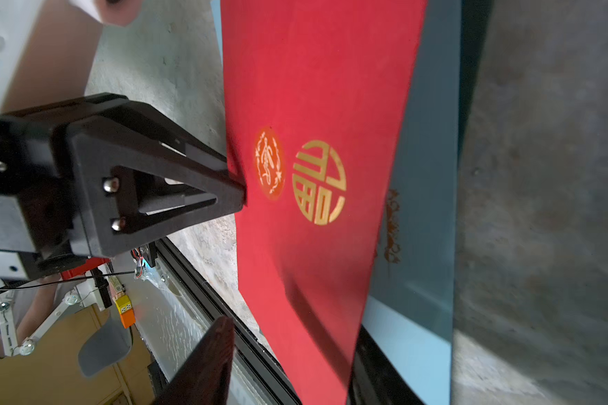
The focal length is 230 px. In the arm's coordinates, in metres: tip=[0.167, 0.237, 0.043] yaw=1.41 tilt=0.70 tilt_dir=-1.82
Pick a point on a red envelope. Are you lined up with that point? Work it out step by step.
Red envelope: pixel (320, 50)
Where the gripper would land if lowered straight down: (309, 298)
Gap right in the picture ≈ -0.001 m
Gap up in the picture ≈ 0.093 m
Picture right, in the arm's axes = (cos(yaw), sin(yaw)) = (cos(1.41), sin(1.41)) = (0.160, 0.987)
Picture up, in the arm's axes = (-sin(yaw), cos(yaw)) = (-0.987, 0.160)
Move = gap right × picture right + gap up × picture up = -0.001 × (0.160, 0.987) + 0.093 × (-0.987, 0.160) = (-0.092, 0.014) m
Target = tip + move = (0.167, 0.237) + (-0.092, 0.014) = (0.075, 0.251) m
Distance to move = √((-0.092)² + 0.014²) = 0.093 m
Lined up (within 0.02 m)? 0.093 ≥ 0.02, so no
